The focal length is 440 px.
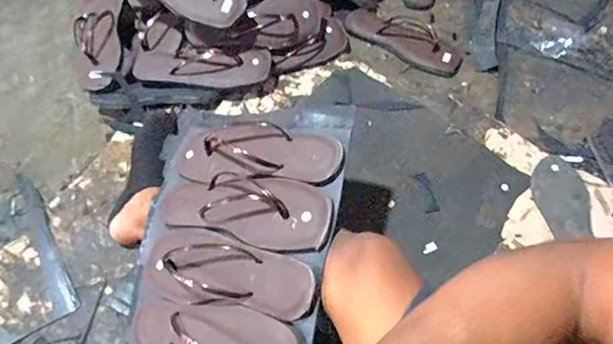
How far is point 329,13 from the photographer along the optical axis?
3.052 ft

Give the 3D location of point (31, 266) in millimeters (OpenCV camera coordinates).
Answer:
(-428, 147, 678)

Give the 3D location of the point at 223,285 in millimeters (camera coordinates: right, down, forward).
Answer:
(-103, 141, 538)

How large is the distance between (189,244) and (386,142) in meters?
0.39

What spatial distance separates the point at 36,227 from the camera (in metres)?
0.72

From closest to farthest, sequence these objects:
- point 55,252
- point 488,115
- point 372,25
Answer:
point 55,252, point 488,115, point 372,25

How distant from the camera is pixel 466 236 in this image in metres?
0.70

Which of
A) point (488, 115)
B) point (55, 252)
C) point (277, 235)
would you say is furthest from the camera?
point (488, 115)

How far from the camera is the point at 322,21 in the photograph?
889 millimetres

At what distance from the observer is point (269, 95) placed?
851 millimetres

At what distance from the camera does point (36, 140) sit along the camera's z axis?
0.83 m

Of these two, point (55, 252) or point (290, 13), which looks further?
point (290, 13)

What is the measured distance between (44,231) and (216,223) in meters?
0.34

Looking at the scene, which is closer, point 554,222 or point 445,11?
point 554,222

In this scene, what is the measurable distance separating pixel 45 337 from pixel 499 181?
746mm

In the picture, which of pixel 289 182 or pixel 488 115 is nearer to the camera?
pixel 289 182

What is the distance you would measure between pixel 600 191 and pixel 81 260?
2.798 feet

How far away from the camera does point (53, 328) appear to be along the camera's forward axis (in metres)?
0.64

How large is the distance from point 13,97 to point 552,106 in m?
1.06

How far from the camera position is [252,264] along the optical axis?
1.746 ft

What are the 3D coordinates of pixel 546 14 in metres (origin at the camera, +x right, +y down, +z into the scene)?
(0.514, -0.337, 0.932)

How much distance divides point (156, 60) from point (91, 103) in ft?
0.51

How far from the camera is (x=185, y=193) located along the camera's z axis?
62.9 cm
